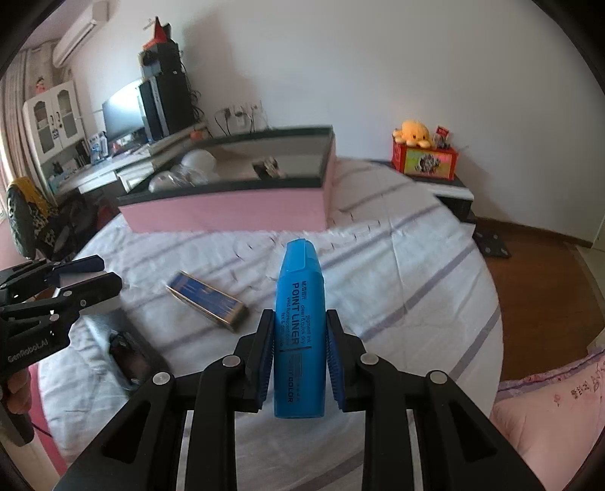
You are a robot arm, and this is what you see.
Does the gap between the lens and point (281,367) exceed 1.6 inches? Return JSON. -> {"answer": true}
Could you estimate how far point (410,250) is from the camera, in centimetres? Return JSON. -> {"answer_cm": 18.7}
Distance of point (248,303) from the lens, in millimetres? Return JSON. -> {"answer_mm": 167}
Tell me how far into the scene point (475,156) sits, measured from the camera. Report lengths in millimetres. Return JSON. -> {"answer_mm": 988}
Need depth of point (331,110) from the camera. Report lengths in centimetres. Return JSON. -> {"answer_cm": 104.8}
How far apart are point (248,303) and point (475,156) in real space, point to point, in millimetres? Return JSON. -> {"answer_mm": 1511}
